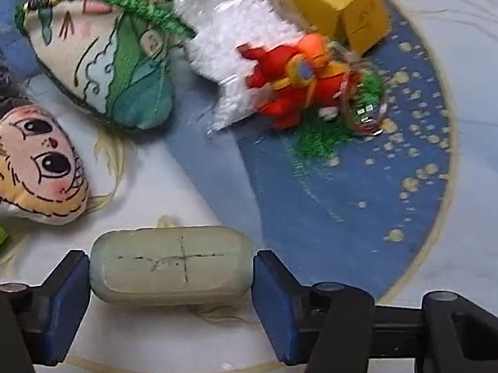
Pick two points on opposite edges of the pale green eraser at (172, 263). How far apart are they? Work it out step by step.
Physical size ≈ 2.2 cm
Opposite edges: (172, 227), (172, 305)
Size in the image = 305 - 227 = 78 px
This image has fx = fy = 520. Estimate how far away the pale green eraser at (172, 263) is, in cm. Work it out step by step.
Distance = focal length · physical size / size in the image = 520 · 2.2 / 78 = 14.7 cm
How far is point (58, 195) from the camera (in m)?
0.186
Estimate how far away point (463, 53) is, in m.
0.231
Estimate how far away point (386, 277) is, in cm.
18.1
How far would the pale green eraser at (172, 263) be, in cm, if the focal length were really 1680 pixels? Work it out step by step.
Distance = focal length · physical size / size in the image = 1680 · 2.2 / 78 = 47.4 cm
